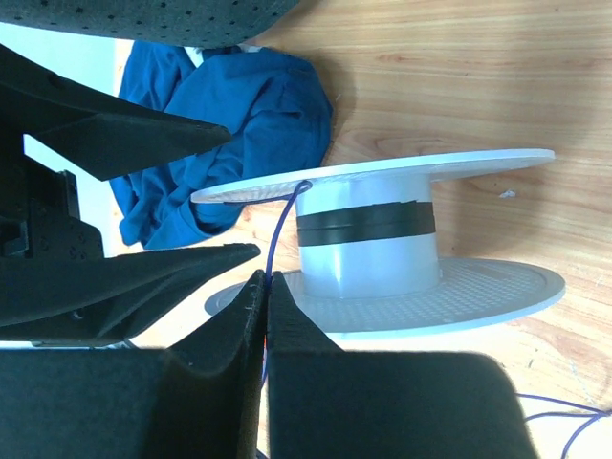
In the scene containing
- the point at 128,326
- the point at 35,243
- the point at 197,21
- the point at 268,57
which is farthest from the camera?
the point at 268,57

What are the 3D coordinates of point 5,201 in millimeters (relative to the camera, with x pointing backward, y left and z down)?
(-148, 113, -11)

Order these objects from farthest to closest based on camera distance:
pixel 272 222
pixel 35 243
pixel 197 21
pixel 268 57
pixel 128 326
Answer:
pixel 272 222 > pixel 268 57 > pixel 197 21 > pixel 128 326 > pixel 35 243

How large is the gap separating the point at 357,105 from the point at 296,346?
12.28 inches

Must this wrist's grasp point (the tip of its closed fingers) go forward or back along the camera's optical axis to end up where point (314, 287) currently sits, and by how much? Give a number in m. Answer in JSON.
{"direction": "forward", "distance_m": 0.082}

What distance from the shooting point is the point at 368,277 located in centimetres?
21.5

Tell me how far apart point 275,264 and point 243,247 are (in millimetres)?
261

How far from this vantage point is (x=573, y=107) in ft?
0.87

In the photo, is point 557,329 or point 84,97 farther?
point 557,329

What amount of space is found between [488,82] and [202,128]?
210 mm

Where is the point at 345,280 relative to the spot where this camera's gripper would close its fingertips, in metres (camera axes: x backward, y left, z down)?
(-0.070, -0.034, 0.008)

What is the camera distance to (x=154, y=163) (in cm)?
21.4

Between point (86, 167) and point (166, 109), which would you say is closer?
point (86, 167)

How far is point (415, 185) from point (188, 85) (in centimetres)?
30.6

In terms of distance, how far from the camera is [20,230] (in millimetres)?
156

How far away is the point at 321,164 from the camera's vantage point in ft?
1.28

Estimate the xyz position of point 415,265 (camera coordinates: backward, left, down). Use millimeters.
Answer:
(-217, -57, 19)

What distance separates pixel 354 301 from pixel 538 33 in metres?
0.21

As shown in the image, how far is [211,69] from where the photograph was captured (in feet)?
1.28

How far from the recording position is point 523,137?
284 mm

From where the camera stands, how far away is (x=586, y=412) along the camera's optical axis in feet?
0.91

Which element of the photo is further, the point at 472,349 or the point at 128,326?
the point at 472,349

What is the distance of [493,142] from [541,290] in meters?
0.13

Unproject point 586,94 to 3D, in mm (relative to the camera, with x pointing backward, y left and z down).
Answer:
(-260, -173, -84)

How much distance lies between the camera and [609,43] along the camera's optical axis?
251 mm

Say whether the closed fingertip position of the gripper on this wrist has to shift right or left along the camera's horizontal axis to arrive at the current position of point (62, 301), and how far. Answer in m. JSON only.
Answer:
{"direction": "left", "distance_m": 0.066}

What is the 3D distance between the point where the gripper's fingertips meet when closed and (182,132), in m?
0.09
